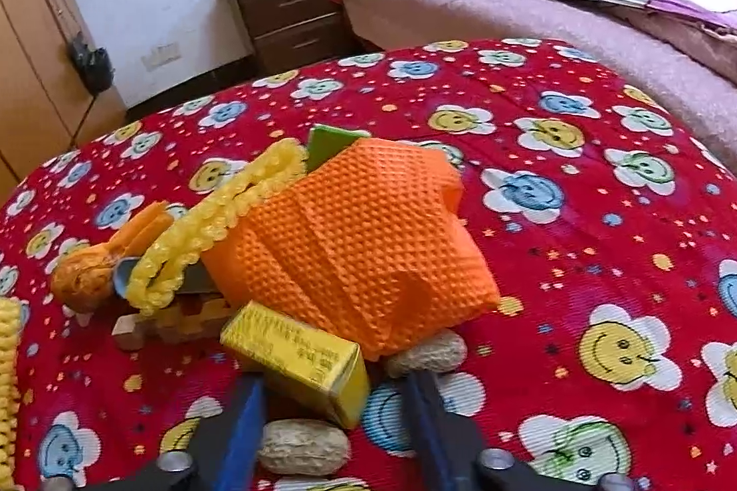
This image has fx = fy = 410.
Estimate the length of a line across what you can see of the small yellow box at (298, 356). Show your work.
Physical span ≈ 4.6 cm
Opposite edges: (233, 317), (366, 396)
Span in pixels = √((366 - 233)² + (396 - 317)²) = 155 px
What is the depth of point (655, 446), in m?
0.087
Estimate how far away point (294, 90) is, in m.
0.284
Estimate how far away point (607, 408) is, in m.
0.100
